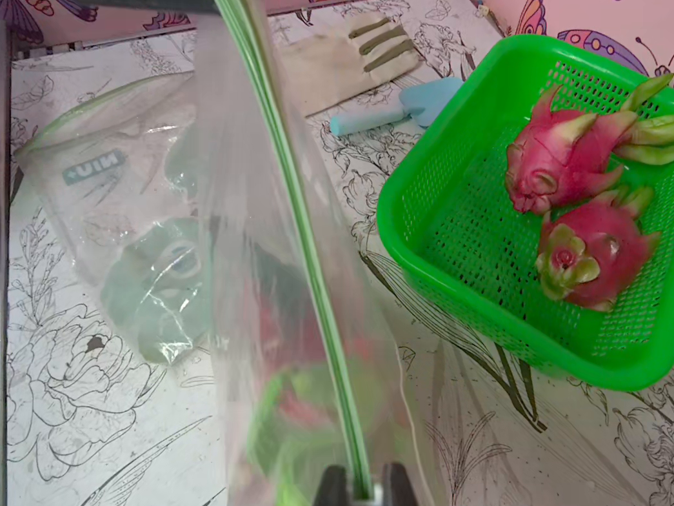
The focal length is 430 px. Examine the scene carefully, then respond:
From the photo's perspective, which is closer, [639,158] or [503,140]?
[639,158]

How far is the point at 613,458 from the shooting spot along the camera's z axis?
1.223 feet

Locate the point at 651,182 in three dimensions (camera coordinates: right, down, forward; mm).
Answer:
(371, -77, 488)

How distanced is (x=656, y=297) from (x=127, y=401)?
468 mm

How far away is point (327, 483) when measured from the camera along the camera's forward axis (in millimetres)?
87

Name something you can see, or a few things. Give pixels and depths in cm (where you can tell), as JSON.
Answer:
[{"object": "green zip strip", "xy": [290, 186]}, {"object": "green basket", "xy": [398, 239], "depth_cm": 36.9}]

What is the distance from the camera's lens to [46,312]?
435mm

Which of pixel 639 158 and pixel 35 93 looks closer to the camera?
pixel 639 158

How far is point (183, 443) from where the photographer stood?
0.378m

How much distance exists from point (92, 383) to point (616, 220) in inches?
19.35

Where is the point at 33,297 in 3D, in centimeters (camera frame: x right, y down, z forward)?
(-29.5, 4.0, 44.3)

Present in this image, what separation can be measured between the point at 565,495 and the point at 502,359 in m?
0.115

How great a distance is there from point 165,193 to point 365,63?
0.325m

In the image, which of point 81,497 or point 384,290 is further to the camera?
point 384,290

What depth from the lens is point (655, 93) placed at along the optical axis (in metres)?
0.470

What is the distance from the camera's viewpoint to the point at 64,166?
0.528 metres

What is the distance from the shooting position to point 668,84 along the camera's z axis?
0.483 metres

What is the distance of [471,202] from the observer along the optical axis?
0.509 meters
